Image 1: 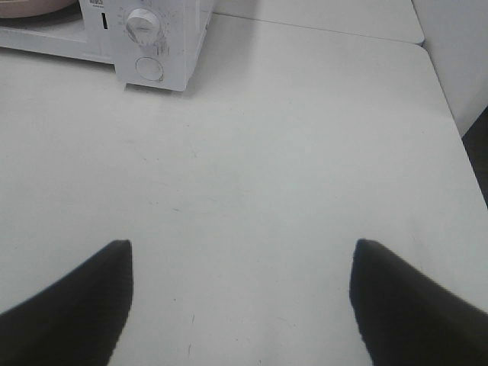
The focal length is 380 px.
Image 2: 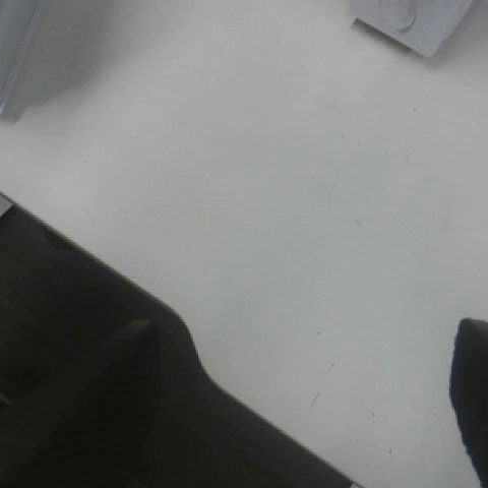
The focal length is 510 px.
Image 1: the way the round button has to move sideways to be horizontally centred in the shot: right.
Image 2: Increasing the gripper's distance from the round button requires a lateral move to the left.
